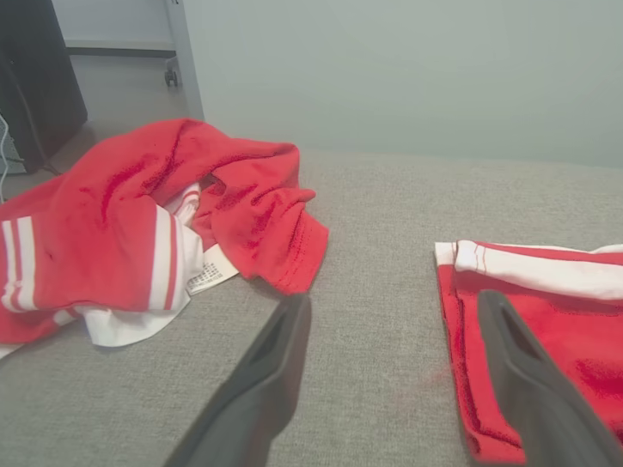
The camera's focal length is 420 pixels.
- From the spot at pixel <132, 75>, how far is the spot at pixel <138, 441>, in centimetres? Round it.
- about 250 cm
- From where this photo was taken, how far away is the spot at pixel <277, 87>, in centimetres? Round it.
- about 75 cm
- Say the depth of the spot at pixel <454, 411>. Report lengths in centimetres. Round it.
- about 19 cm
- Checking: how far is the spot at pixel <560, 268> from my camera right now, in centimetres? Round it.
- about 22 cm
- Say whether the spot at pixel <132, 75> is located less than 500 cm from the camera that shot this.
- yep
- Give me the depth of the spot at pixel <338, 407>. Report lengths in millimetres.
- about 198 mm
